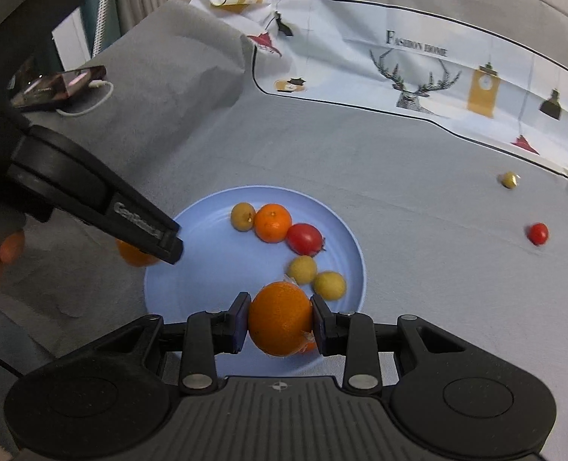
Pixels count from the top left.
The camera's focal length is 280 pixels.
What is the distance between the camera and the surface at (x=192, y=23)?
Around 12.6 inches
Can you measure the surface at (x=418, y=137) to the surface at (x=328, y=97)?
Around 7.2 inches
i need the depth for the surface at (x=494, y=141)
Around 15.0 inches
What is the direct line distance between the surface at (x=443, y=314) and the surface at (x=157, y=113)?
Around 15.2 inches
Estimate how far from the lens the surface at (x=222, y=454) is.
Around 1.4 inches
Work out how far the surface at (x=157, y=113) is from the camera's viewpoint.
Around 11.9 inches
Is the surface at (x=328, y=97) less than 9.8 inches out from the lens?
No
